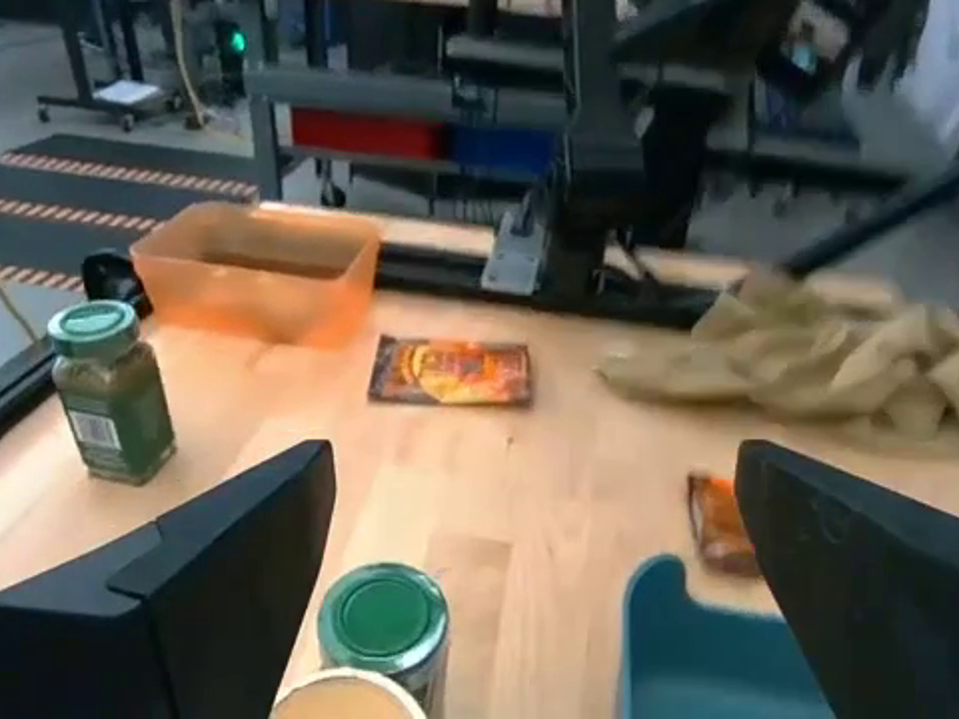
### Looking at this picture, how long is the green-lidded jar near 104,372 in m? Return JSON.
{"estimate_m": 0.11}

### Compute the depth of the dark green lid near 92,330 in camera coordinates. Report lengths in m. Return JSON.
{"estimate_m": 0.35}

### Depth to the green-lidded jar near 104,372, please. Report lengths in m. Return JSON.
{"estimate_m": 0.36}

